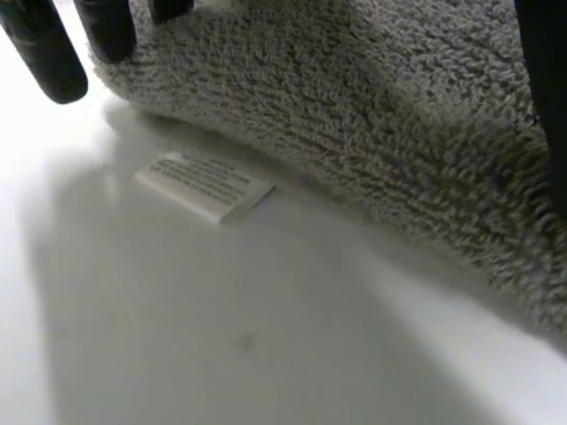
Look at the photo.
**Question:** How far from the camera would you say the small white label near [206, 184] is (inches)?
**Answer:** about 11.0 inches

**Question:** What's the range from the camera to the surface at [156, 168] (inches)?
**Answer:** about 11.6 inches

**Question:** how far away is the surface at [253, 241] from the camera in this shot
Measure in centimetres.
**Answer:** about 24.5 centimetres

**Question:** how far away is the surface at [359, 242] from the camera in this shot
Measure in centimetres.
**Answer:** about 23.6 centimetres

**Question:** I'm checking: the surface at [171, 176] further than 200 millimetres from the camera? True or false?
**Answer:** true

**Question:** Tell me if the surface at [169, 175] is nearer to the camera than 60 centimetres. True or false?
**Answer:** true

